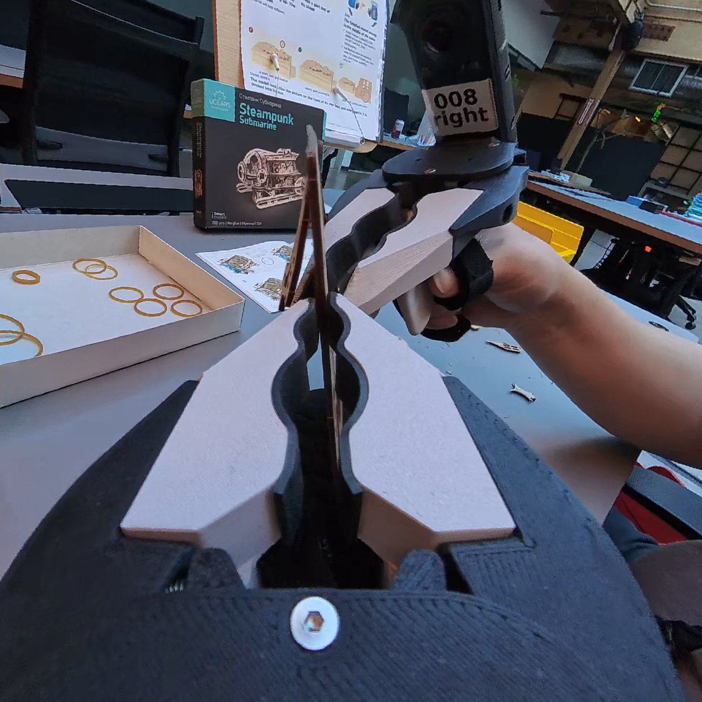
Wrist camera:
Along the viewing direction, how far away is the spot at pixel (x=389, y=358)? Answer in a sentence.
The spot at pixel (x=389, y=358) is at a depth of 0.103 m.
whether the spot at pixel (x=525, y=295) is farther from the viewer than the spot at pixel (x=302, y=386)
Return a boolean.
true
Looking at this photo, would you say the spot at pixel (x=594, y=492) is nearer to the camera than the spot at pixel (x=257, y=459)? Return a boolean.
false
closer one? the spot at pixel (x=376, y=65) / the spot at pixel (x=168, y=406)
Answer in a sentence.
Depth-wise, of the spot at pixel (x=376, y=65) and the spot at pixel (x=168, y=406), the nearer is the spot at pixel (x=168, y=406).
